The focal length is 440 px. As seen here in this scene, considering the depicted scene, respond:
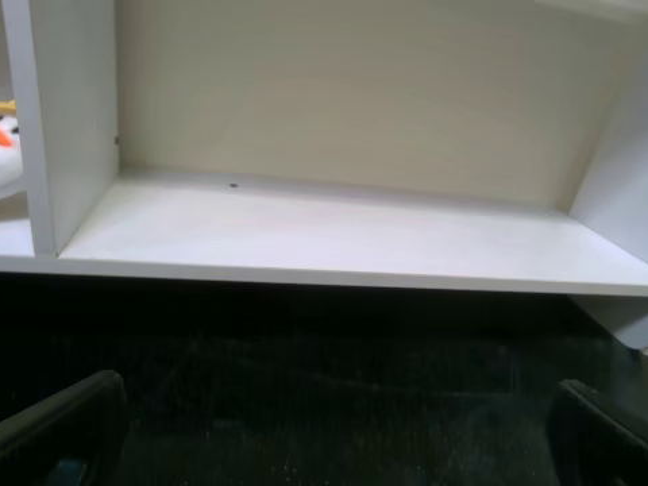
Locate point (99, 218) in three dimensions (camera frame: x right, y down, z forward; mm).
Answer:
(-177, -20, 354)

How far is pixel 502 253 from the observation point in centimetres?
41.8

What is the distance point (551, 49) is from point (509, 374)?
1.183ft

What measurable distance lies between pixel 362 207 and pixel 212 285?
0.173 m

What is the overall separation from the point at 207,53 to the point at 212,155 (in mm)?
104

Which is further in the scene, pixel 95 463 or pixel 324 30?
pixel 324 30

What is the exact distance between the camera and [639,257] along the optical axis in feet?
1.562

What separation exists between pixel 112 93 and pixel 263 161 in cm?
16.1

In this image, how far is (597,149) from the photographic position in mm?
546

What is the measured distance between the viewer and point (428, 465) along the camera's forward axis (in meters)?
0.293

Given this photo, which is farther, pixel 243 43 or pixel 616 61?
pixel 616 61

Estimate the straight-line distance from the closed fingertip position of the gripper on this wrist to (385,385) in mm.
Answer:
275

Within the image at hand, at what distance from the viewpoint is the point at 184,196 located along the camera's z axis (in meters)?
0.422

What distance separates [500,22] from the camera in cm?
46.6

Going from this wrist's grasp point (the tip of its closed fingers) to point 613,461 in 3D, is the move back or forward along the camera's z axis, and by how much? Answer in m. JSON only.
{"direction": "back", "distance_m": 0.026}

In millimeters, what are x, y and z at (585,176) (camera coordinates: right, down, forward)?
(341, -87, 564)

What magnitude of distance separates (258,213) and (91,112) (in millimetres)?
156

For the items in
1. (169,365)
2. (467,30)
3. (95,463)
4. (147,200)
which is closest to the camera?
(95,463)

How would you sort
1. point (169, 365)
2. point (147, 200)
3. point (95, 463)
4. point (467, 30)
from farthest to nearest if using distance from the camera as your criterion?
point (467, 30) > point (147, 200) > point (169, 365) > point (95, 463)

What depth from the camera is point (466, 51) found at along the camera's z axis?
1.558 ft

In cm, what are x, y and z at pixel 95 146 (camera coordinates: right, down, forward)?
(-18.8, -7.9, 36.8)

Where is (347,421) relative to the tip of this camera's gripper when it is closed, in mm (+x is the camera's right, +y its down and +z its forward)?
(14, 98, 218)

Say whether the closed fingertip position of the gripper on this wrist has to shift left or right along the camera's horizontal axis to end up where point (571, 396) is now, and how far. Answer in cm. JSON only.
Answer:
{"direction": "right", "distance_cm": 4.7}

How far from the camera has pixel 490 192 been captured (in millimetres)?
561

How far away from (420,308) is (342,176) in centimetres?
17.8

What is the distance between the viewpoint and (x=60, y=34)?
0.283 metres
